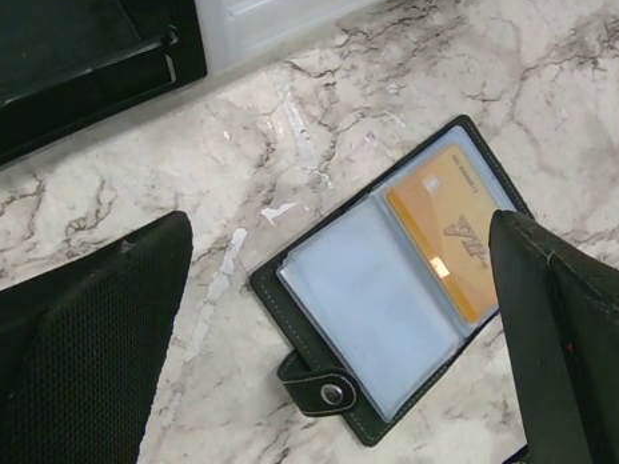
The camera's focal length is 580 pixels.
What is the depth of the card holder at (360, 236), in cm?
31.0
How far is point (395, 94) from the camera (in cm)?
32.9
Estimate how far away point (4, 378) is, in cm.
7.1
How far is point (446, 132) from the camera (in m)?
0.335
